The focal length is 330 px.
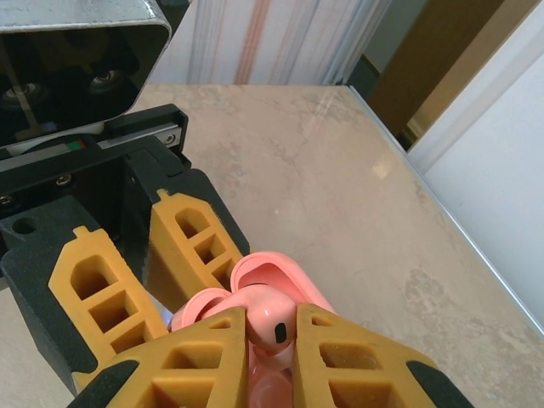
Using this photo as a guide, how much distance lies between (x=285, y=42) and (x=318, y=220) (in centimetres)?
41.7

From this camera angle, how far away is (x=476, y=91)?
0.630 metres

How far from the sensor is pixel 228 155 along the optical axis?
0.533 m

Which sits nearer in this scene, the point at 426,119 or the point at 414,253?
the point at 414,253

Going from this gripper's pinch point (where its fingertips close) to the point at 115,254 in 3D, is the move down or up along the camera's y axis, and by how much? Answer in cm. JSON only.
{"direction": "up", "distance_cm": 2.0}

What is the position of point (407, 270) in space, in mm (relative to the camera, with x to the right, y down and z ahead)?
(204, 103, 504)

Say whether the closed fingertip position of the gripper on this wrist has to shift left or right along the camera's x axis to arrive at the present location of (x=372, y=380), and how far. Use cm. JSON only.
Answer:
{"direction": "right", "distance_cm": 1.7}

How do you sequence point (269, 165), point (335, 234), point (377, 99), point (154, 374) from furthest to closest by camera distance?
point (377, 99), point (269, 165), point (335, 234), point (154, 374)

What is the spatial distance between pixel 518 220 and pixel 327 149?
371 mm

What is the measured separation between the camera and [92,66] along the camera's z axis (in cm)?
7.0

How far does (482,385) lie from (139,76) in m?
0.531

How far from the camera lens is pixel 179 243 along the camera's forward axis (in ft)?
0.366

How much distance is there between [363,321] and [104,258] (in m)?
0.397

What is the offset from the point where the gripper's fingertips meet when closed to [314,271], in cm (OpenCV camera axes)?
(5.6, 5.7, 35.9)

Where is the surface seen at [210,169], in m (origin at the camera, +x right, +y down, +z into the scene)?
(-0.095, -0.051, 0.503)

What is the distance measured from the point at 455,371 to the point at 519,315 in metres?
0.184

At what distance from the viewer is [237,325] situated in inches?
3.11

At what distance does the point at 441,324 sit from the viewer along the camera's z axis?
18.27 inches

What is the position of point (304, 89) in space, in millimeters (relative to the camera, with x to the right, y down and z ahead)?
(68, -247, 723)

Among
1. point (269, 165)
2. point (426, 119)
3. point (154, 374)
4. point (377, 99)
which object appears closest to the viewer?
point (154, 374)

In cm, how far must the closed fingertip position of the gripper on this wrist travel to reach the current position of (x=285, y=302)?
1.4

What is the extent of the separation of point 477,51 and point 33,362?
802 millimetres

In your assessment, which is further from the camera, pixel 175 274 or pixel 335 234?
pixel 335 234

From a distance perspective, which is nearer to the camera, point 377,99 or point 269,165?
point 269,165

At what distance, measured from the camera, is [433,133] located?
72.4cm

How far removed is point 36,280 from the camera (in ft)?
0.282

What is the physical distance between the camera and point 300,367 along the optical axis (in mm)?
63
